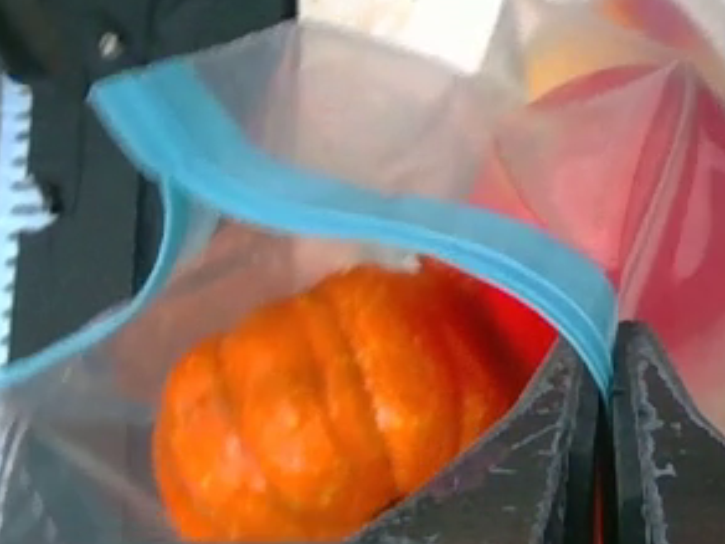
Measured in 3D, the distance from point (296,426) to point (592,346) is 0.075 m.
Measured from the camera, point (562,286) is 0.124 m away.
The scene depth at point (296,426) is 0.188 m.
Going straight from point (150,237) to point (522,426) covers 0.385 m.
